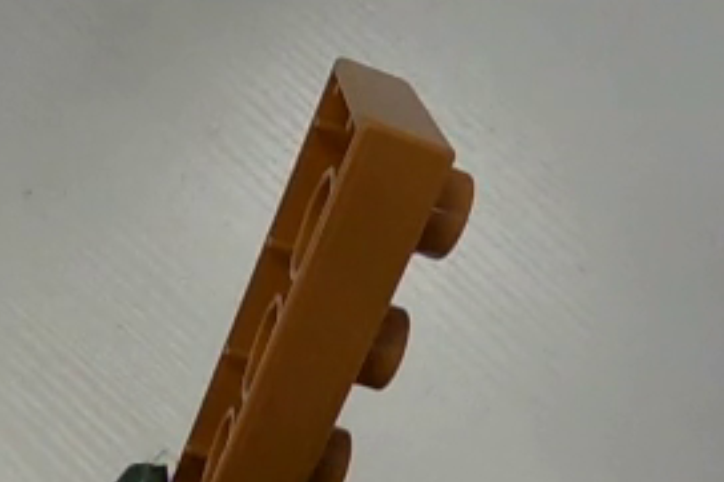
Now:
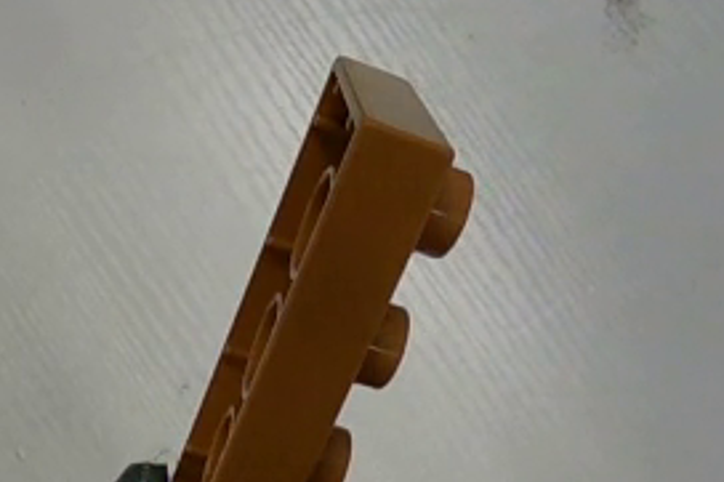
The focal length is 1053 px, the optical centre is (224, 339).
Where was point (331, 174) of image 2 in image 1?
on the gripper
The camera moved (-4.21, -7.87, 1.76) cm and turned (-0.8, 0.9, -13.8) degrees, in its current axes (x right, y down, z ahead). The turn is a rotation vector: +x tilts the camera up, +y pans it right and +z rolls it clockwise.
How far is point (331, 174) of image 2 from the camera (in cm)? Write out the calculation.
Same point in image 1: it moves with the camera, so can't triangulate
Estimated depth: about 11.1 cm
